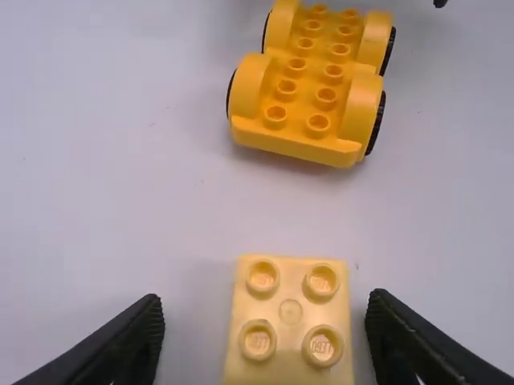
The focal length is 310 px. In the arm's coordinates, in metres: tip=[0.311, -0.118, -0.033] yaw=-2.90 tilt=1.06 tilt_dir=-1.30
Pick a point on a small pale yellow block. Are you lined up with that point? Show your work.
Small pale yellow block: pixel (289, 314)
Going straight down, the gripper lands at: (265, 309)
Error right in the picture ≈ 0.007 m
Error up in the picture ≈ -0.005 m
Picture right, in the arm's axes = (cos(yaw), sin(yaw)) = (cos(-2.90), sin(-2.90)) = (-0.971, -0.239)
Picture up, in the arm's axes = (-sin(yaw), cos(yaw)) = (0.239, -0.971)
Move = error right × picture right + error up × picture up = 0.007 × (-0.971, -0.239) + (-0.005) × (0.239, -0.971) = (-0.008, 0.003) m
Target = tip + move = (0.311, -0.118) + (-0.008, 0.003) = (0.303, -0.115) m
Distance to move = √((-0.008)² + 0.003²) = 0.009 m
Lined up (within 0.02 m)? 0.009 < 0.02, so yes
